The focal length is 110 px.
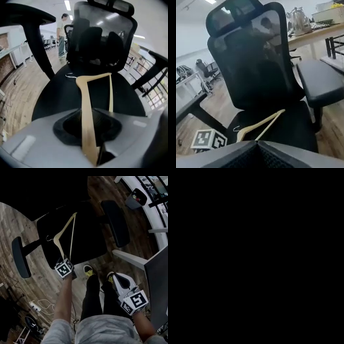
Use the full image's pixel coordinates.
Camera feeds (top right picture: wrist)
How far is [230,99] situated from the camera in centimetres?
214.1

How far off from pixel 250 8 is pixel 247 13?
0.031 metres

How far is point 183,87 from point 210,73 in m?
1.398

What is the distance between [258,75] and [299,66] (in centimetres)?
31.8

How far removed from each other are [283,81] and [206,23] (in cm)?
57.0

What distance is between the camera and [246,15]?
51.5cm

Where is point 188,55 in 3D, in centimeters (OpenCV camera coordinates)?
(-254.9, -104.6, 336.5)

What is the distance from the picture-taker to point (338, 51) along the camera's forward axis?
4.661 ft

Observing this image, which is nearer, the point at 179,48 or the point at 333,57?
the point at 333,57

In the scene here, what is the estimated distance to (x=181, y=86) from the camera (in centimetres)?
273.5

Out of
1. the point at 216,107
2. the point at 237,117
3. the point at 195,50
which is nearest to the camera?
the point at 237,117

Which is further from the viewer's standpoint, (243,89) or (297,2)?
(297,2)

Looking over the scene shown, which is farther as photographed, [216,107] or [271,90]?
[216,107]

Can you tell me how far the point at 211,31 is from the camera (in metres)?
0.579

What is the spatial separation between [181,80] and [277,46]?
293.4 cm

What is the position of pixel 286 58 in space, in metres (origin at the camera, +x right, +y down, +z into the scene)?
(0.139, -0.132, 0.544)

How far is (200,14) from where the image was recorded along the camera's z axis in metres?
4.231

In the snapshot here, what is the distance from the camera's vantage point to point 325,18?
80.5 centimetres

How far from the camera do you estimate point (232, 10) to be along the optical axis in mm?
515

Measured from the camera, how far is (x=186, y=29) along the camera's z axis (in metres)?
3.464

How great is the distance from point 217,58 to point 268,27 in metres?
0.365

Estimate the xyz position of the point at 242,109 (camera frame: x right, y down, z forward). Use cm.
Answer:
(-12.4, 18.0, 74.8)

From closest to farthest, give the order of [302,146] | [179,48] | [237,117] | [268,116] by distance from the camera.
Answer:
1. [302,146]
2. [268,116]
3. [237,117]
4. [179,48]
